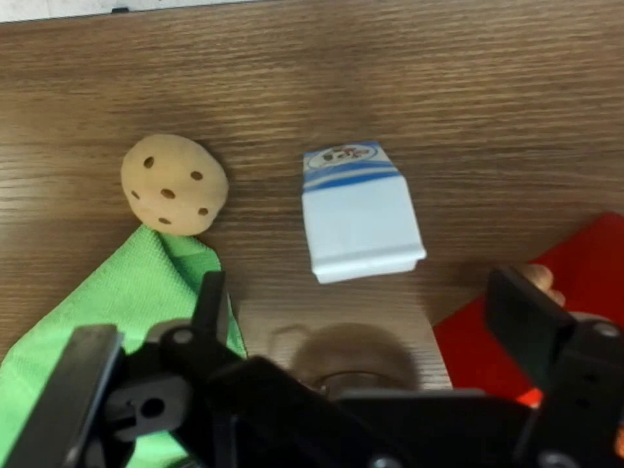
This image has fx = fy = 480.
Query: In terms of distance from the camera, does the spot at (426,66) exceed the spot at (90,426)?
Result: Yep
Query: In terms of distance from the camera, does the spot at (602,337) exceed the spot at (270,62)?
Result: Nope
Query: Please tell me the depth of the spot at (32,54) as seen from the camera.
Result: 23.2 cm
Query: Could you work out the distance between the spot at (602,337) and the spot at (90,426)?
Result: 11.4 cm
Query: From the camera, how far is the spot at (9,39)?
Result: 23.0 cm
